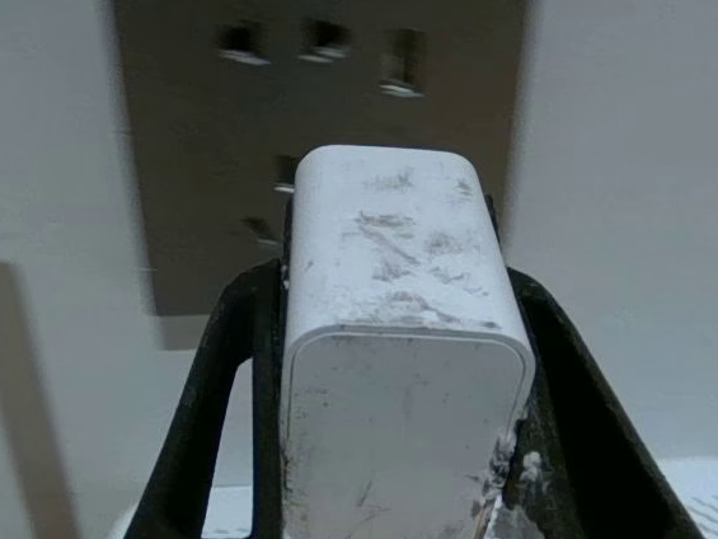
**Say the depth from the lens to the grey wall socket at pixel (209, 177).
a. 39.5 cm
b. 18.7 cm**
b. 18.7 cm

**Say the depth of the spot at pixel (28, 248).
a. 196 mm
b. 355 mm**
a. 196 mm

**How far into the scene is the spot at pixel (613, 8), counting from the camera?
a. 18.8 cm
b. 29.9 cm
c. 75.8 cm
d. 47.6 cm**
a. 18.8 cm

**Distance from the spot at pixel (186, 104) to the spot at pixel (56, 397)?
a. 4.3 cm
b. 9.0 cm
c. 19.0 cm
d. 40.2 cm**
b. 9.0 cm

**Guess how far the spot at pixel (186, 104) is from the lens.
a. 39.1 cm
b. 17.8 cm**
b. 17.8 cm

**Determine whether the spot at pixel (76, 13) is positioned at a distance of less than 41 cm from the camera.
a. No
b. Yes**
b. Yes

